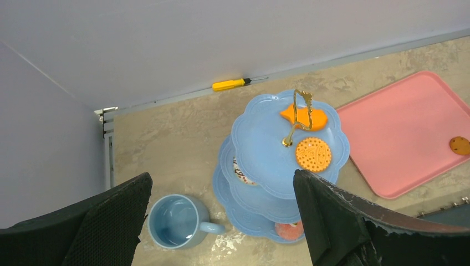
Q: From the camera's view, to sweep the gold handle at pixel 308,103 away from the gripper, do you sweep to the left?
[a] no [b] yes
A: [a] no
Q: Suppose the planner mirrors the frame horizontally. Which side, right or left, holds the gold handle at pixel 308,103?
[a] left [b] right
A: [a] left
